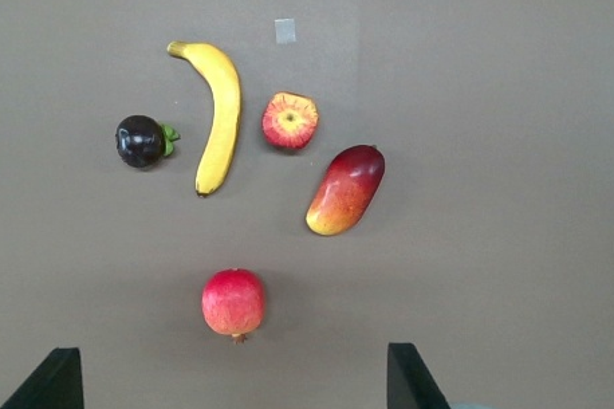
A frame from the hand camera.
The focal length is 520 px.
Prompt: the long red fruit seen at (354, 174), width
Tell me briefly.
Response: The real width of the long red fruit seen at (354, 174) is roughly 5.9 centimetres.

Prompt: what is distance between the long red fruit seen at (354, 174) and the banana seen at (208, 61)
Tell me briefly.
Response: The long red fruit seen at (354, 174) and the banana seen at (208, 61) are 21.9 centimetres apart.

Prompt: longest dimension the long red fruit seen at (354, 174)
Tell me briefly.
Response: The actual length of the long red fruit seen at (354, 174) is close to 11.7 centimetres.

